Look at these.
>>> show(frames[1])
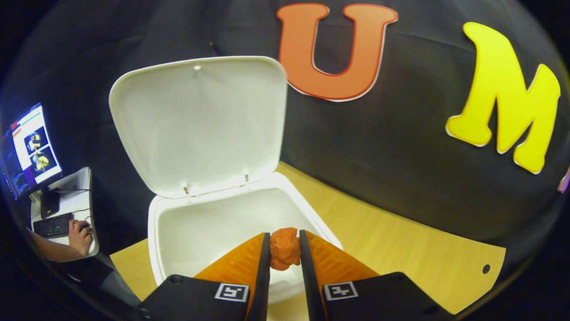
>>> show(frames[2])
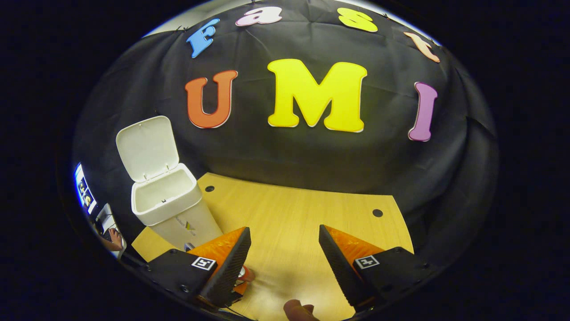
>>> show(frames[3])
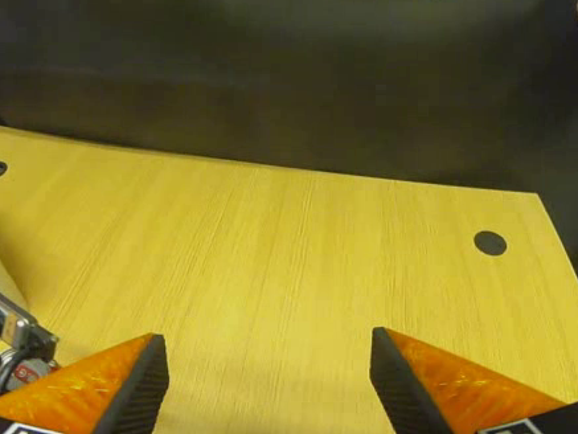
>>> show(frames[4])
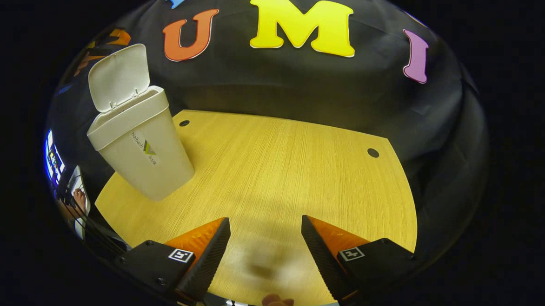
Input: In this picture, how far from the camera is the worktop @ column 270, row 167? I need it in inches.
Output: The camera is separated from the worktop @ column 270, row 167 by 16.8 in.
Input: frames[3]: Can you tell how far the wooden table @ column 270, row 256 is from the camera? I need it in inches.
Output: The wooden table @ column 270, row 256 sits 21.5 in from the camera.
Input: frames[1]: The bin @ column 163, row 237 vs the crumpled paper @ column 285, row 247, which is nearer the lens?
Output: Between the bin @ column 163, row 237 and the crumpled paper @ column 285, row 247, the lens is nearest to the crumpled paper.
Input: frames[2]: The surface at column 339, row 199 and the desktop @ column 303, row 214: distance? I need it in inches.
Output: Straight-line distance, the surface at column 339, row 199 to the desktop @ column 303, row 214: 7.5 in.
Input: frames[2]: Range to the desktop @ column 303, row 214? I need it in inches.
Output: The depth at the desktop @ column 303, row 214 is 21.1 in.
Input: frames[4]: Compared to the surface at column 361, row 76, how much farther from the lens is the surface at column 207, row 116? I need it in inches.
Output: With the surface at column 361, row 76 set to zero depth, the surface at column 207, row 116 sits at 10.1 in.
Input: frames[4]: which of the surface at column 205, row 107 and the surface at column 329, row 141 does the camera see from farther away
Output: Given the surface at column 205, row 107 and the surface at column 329, row 141, the farther one from the lens is the surface at column 205, row 107.
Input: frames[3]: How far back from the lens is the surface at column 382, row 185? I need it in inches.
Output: The range from the camera to the surface at column 382, row 185 is 26.5 in.
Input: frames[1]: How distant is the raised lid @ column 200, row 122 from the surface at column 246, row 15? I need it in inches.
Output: The actual distance between the surface at column 246, row 15 and the raised lid @ column 200, row 122 is close to 21.5 in.
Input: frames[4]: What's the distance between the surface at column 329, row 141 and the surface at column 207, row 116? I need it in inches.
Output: The straight-line distance between the surface at column 329, row 141 and the surface at column 207, row 116 is 21.9 in.
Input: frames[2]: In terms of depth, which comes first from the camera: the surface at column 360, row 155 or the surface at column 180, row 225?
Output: Comparing the surface at column 360, row 155 and the surface at column 180, row 225, the smaller distance from the camera belongs to the surface at column 180, row 225.
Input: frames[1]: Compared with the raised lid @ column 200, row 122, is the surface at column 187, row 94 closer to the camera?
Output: Yes.
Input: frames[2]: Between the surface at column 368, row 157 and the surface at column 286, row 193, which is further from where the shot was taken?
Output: Checking the surface at column 286, row 193 against the surface at column 368, row 157, the farther from the camera turns out to be the surface at column 286, row 193.
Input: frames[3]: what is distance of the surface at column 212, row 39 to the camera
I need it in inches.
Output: Measured from the camera, the surface at column 212, row 39 is 20.1 in away.
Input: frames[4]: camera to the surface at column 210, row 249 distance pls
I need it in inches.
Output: From where the picture was taken, the surface at column 210, row 249 is about 3.2 in away.
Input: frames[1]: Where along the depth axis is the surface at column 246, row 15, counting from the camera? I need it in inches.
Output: Seen from the camera, the surface at column 246, row 15 lies at a depth of 17.9 in.
